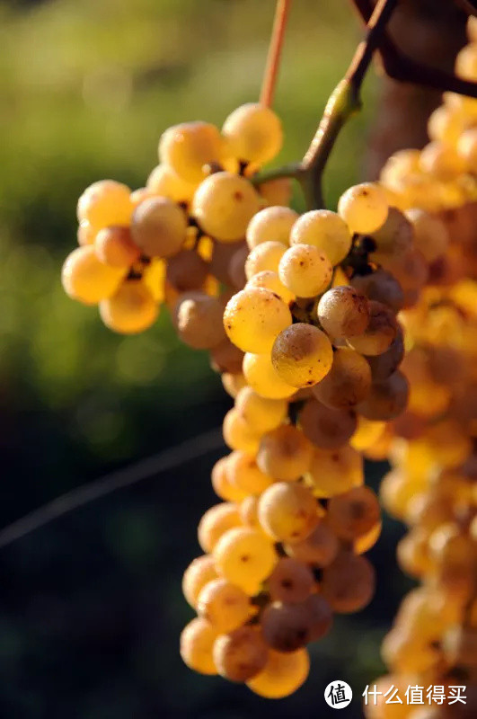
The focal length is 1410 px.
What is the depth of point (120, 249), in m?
0.29
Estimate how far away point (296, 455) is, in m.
0.28
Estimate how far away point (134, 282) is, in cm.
30.3
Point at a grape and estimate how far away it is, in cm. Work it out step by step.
Pixel: (225, 206)
Endpoints: (221, 241), (228, 173)
Size in the image = √((228 - 221)² + (241 - 173)²) = 68 px
True size ≈ 1.4 cm
Distance = focal length · true size / size in the image = 1410 · 1.4 / 68 = 29.0 cm
